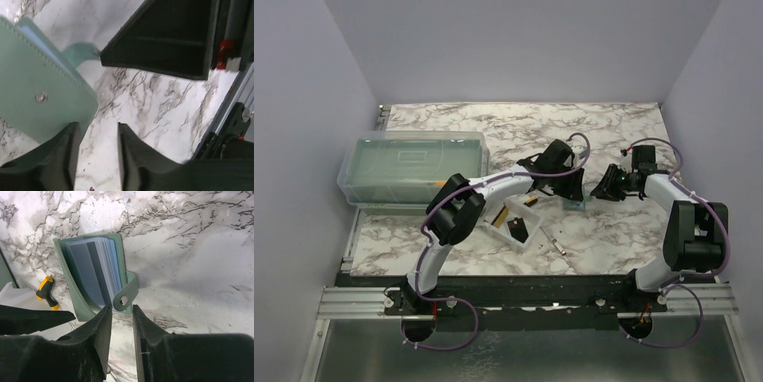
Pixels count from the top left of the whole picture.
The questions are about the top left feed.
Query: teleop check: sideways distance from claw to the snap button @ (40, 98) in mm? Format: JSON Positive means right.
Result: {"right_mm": -40}
